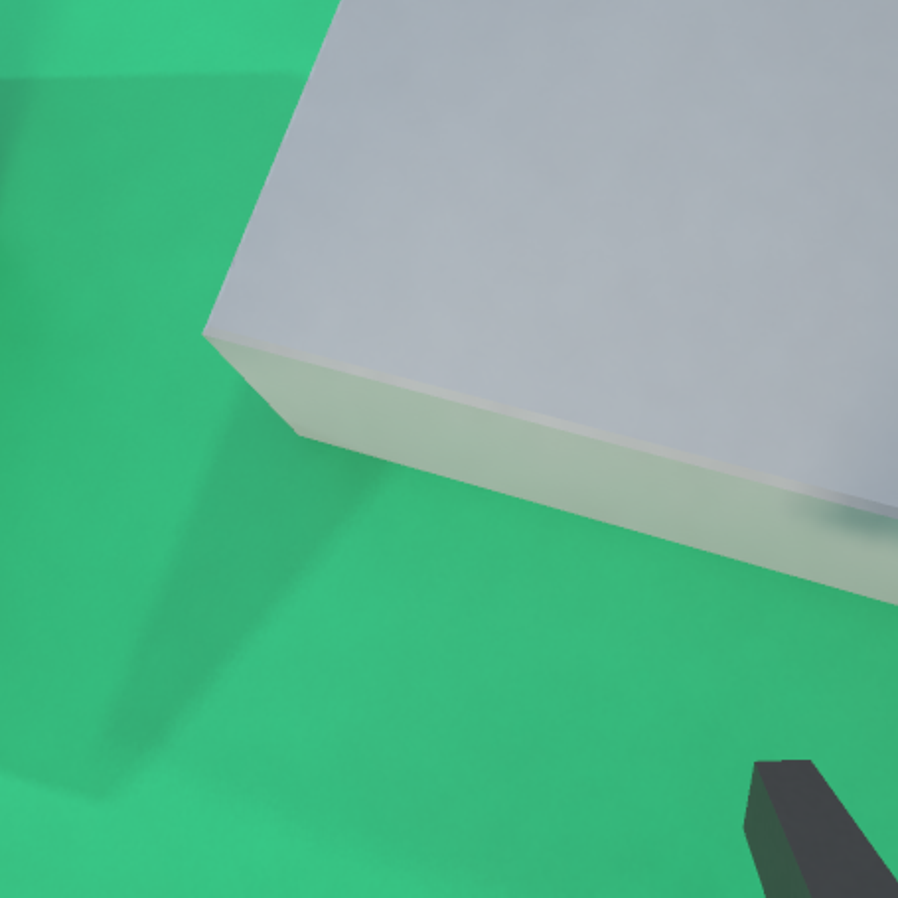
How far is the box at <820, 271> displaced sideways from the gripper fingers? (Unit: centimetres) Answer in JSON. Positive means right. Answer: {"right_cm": 5.0}
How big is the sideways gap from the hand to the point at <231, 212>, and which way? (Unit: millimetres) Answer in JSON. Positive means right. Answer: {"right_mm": -13}
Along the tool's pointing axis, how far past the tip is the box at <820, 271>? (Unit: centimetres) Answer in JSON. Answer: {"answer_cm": 3.7}
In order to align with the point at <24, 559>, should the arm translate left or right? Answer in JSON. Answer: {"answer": "left"}
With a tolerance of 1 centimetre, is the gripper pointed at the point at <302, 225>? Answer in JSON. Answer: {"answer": false}
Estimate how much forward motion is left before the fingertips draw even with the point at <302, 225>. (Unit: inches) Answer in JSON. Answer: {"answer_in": 2.0}
